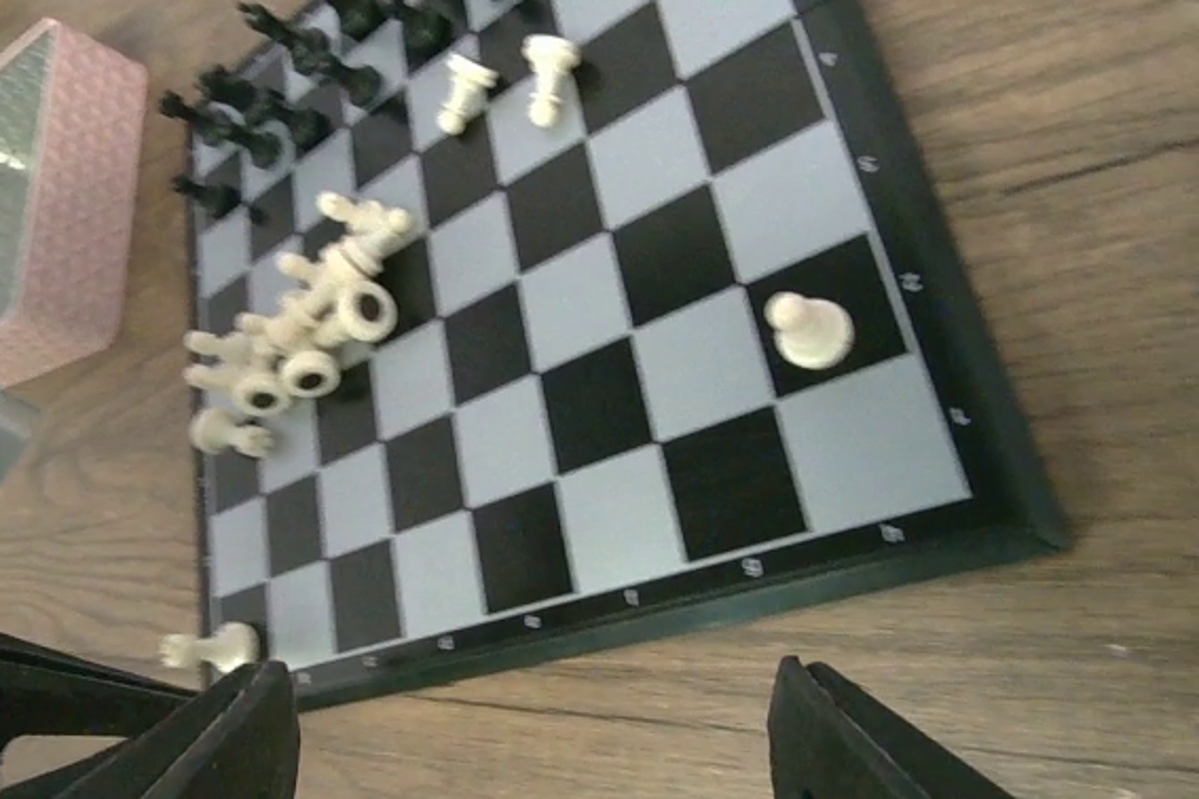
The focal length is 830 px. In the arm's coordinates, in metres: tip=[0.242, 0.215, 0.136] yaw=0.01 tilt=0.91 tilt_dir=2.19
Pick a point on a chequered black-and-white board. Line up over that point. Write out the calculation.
Chequered black-and-white board: pixel (580, 455)
Going straight down, the gripper lands at: (828, 682)
Offset right in the image ≈ -0.060 m
Offset up in the image ≈ 0.058 m
Image right, in the arm's axes = (cos(yaw), sin(yaw)) = (cos(0.01), sin(0.01)) = (1.000, 0.010)
Image up, in the arm's axes = (-sin(yaw), cos(yaw)) = (-0.010, 1.000)
Move = offset right * image right + offset up * image up = -0.060 * (1.000, 0.010) + 0.058 * (-0.010, 1.000) = (-0.061, 0.057) m
Target = tip + move = (0.242, 0.215) + (-0.061, 0.057) = (0.181, 0.272) m
Distance to move = sqrt((-0.061)^2 + 0.057^2) = 0.083 m
Lined up before moving (within 0.02 m)? 0.083 >= 0.02, so no
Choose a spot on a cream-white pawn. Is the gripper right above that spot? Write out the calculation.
Cream-white pawn: pixel (815, 332)
Going straight down, the gripper lands at: (828, 682)
Offset right in the image ≈ 0.008 m
Offset up in the image ≈ 0.075 m
Image right, in the arm's axes = (cos(yaw), sin(yaw)) = (cos(0.01), sin(0.01)) = (1.000, 0.010)
Image up, in the arm's axes = (-sin(yaw), cos(yaw)) = (-0.010, 1.000)
Move = offset right * image right + offset up * image up = 0.008 * (1.000, 0.010) + 0.075 * (-0.010, 1.000) = (0.007, 0.075) m
Target = tip + move = (0.242, 0.215) + (0.007, 0.075) = (0.249, 0.290) m
Distance to move = sqrt(0.007^2 + 0.075^2) = 0.075 m
Lined up (within 0.02 m)? 0.075 >= 0.02, so no
